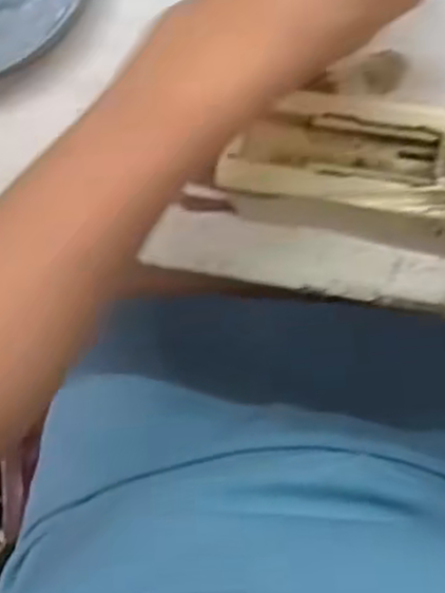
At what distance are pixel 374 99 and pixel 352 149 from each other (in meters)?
0.025

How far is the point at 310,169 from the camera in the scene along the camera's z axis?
1.120ft

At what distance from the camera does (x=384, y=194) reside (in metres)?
0.336

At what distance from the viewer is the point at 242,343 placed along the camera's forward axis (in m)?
0.492

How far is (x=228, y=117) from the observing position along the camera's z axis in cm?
25.3

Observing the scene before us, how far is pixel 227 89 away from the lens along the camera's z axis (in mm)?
249

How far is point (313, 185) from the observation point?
34.0 cm

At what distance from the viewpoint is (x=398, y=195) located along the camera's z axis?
0.335 metres

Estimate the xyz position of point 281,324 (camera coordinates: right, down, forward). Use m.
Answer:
(0.035, 0.016, 0.491)

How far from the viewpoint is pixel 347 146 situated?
1.132ft

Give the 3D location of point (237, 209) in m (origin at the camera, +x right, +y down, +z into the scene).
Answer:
(0.007, -0.040, 0.361)

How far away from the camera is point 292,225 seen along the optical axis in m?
0.361

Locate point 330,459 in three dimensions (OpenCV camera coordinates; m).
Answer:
(0.055, 0.082, 0.423)
